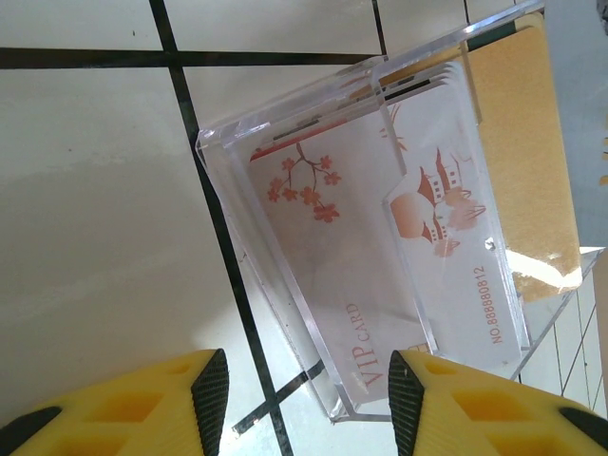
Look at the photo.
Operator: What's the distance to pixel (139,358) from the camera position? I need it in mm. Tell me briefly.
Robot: Approximately 87mm.
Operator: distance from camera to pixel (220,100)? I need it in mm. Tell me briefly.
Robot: About 104mm.
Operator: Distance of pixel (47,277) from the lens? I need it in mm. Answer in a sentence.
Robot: That's 75mm.
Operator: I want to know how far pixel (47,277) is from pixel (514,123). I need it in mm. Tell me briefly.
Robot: Looks like 118mm.
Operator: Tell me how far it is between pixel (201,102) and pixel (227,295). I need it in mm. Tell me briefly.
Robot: Roughly 53mm.
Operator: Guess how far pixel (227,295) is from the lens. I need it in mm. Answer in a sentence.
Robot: It's roughly 103mm from the lens.
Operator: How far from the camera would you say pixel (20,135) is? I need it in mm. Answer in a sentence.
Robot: I'd estimate 72mm.
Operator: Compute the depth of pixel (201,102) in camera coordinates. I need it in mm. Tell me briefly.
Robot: Around 100mm.
